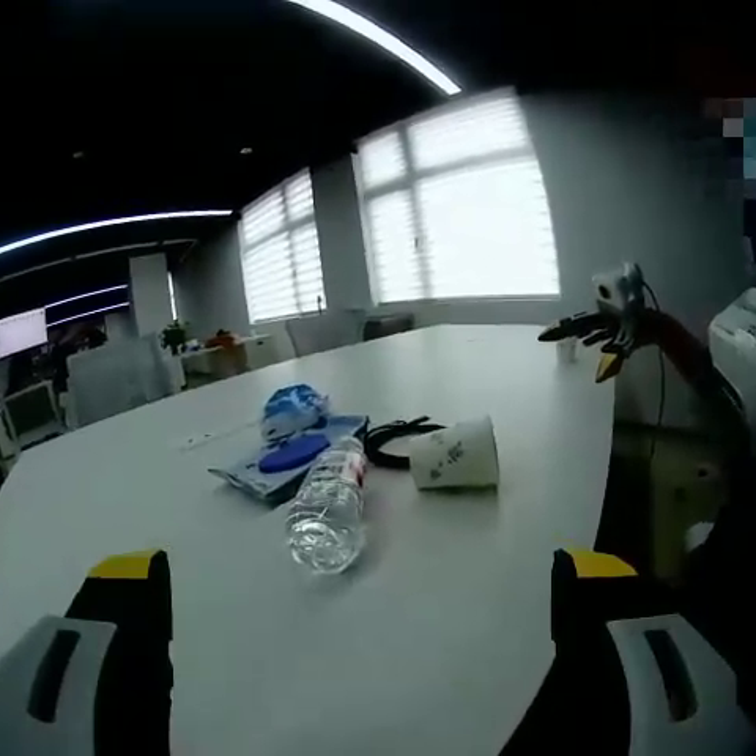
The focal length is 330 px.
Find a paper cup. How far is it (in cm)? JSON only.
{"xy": [454, 457], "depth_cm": 30.3}
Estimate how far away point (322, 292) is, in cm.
357.3
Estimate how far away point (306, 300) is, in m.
3.78
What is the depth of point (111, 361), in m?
1.16
